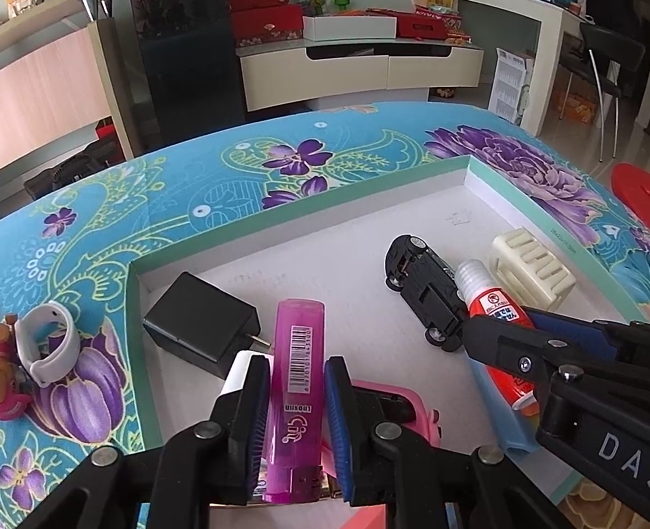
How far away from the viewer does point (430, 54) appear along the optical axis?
136.8cm

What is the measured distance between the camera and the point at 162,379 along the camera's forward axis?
0.168 m

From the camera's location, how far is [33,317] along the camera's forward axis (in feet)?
0.565

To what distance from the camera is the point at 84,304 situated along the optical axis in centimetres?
20.3

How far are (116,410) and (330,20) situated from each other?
1449 millimetres

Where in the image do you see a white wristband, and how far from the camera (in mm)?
[46, 343], 179 mm

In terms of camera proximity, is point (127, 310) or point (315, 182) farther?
point (315, 182)

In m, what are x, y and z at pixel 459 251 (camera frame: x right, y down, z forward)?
(0.099, -0.010, 0.234)

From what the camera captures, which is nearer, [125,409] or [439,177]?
[125,409]

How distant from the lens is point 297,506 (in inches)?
4.94

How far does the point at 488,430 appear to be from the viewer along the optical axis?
147 millimetres

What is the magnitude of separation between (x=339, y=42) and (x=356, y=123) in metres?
1.096

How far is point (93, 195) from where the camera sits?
0.281m

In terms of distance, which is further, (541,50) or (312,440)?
(541,50)

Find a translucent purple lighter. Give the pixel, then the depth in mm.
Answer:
(294, 418), 109 mm

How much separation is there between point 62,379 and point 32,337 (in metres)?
0.040

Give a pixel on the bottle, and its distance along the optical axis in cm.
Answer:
(493, 304), 13.7 cm

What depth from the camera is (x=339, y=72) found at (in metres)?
1.238

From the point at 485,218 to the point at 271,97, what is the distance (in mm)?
1165

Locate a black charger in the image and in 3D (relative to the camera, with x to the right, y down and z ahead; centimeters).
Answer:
(198, 323), at (-6.5, 3.1, 16.4)

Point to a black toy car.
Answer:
(424, 285)

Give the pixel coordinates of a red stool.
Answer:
[645,196]

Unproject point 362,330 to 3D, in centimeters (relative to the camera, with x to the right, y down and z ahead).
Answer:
(2.2, 3.7, 19.2)
